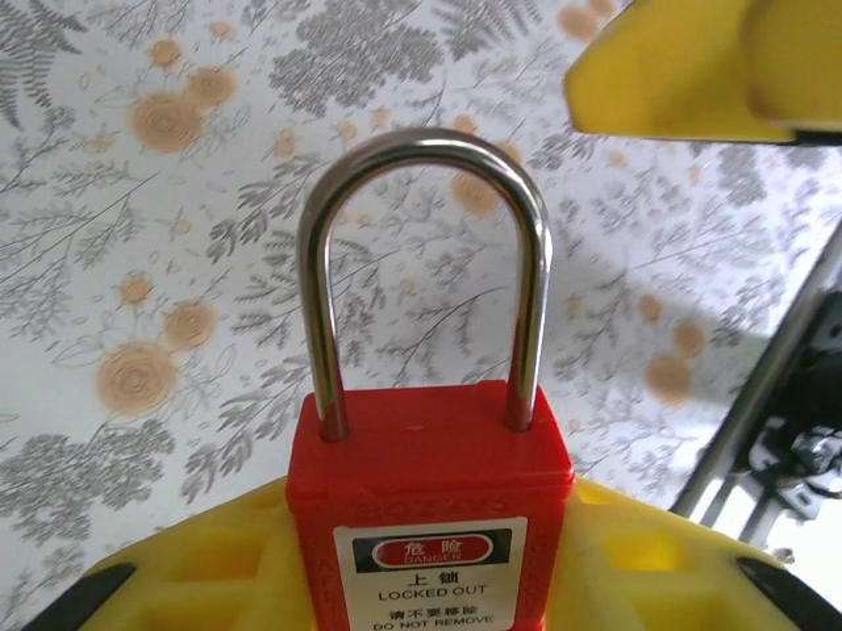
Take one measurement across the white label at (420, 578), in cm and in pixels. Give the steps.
True size ≈ 2.6 cm
Edge pixels: (342, 583), (519, 573)
Size in pixels = √((519 − 342)² + (583 − 573)²) = 177 px
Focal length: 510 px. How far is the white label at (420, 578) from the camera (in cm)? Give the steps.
Depth = focal length × true size ÷ size in pixels = 510 × 2.6 ÷ 177 = 7.5 cm
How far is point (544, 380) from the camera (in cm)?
35.7
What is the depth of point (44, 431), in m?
0.27
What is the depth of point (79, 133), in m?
0.33
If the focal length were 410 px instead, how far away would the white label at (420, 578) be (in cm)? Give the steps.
Depth = focal length × true size ÷ size in pixels = 410 × 2.6 ÷ 177 = 6.0 cm
